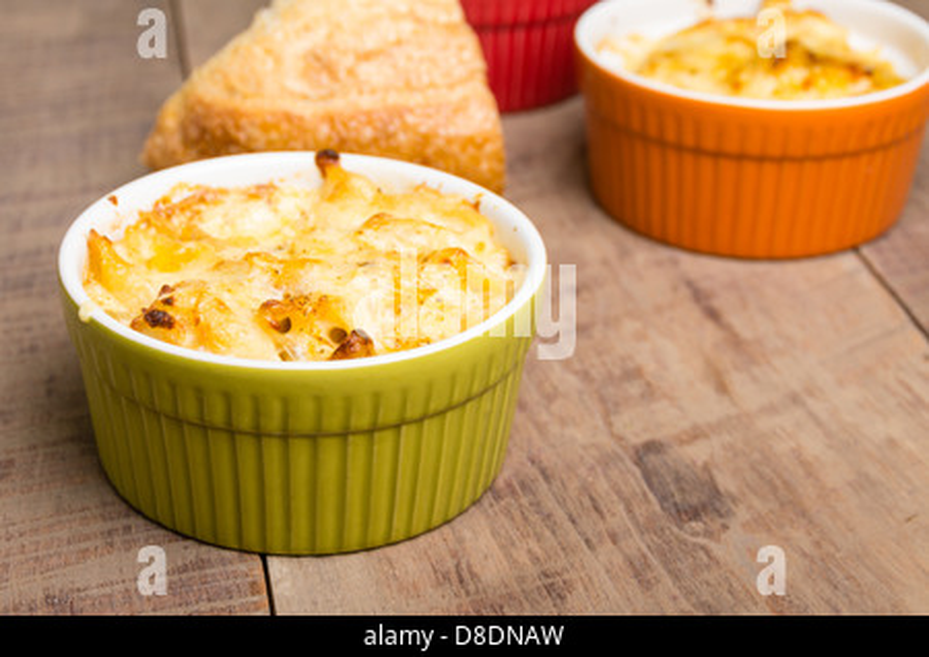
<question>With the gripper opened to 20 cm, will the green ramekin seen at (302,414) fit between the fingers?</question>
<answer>yes</answer>
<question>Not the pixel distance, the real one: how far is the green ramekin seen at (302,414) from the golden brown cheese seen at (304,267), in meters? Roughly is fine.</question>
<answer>0.04 m</answer>
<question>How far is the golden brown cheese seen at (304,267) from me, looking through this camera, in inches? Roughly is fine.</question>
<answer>16 in</answer>
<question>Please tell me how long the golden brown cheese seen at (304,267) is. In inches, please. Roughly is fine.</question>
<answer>4 in</answer>
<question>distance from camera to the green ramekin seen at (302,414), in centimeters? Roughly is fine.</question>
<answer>38 cm</answer>
